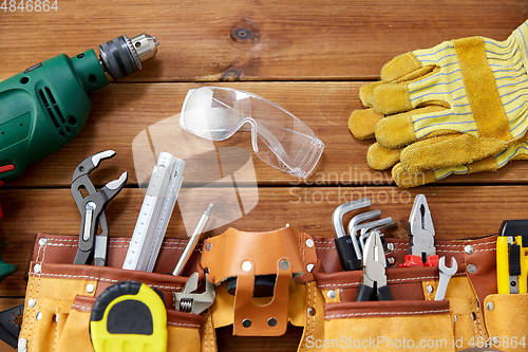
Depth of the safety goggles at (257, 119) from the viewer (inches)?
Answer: Its depth is about 22.9 in.
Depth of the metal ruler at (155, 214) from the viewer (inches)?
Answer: Its depth is about 20.2 in.
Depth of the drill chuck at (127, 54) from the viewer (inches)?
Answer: Its depth is about 21.6 in.
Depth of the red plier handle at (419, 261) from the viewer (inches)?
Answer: Its depth is about 20.3 in.
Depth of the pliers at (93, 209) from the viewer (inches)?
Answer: Its depth is about 20.2 in.
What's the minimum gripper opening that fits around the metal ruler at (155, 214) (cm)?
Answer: roughly 2.9 cm
